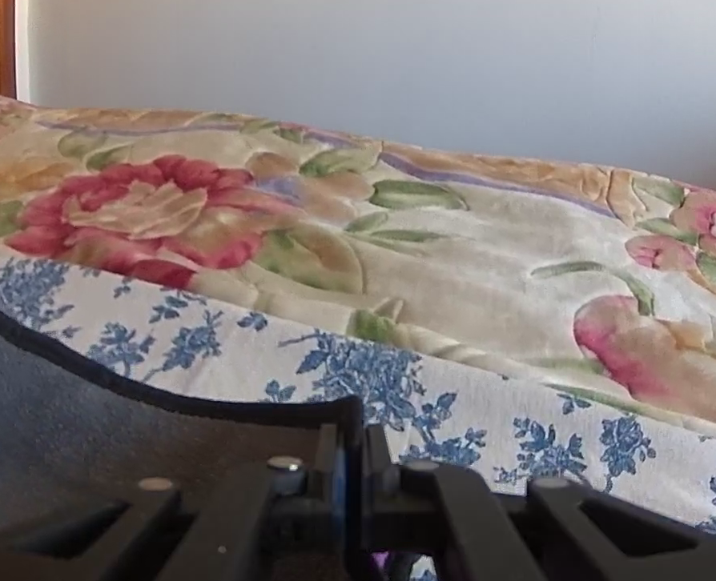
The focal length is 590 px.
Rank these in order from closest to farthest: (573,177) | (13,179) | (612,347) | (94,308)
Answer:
(94,308) → (612,347) → (13,179) → (573,177)

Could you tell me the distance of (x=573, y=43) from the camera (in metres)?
1.225

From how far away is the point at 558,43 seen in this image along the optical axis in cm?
123.5

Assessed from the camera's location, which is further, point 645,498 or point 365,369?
point 365,369

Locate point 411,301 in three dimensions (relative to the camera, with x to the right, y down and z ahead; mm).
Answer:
(37, 7, 408)

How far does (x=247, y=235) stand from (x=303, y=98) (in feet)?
3.549

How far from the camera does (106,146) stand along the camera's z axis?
0.664 meters

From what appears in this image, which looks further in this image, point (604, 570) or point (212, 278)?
point (212, 278)

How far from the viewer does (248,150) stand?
65.1 cm

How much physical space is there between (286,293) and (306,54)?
3.909 feet

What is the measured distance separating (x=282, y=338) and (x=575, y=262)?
289 mm

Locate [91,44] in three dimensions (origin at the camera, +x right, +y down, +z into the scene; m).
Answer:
(-0.797, -0.742, 1.544)

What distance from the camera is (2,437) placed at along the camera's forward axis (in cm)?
18.1

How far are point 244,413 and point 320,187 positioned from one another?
1.444 ft

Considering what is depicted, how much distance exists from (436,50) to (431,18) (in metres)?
0.080

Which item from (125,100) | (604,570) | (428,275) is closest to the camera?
(604,570)

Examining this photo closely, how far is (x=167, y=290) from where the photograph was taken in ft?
1.120

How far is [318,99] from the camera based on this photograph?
57.34 inches

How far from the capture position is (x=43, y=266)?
0.354 m

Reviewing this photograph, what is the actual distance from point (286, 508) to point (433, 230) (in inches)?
17.96

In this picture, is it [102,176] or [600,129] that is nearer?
[102,176]

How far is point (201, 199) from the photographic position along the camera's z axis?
1.773ft

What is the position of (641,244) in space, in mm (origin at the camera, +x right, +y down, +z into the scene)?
(278, -46, 534)
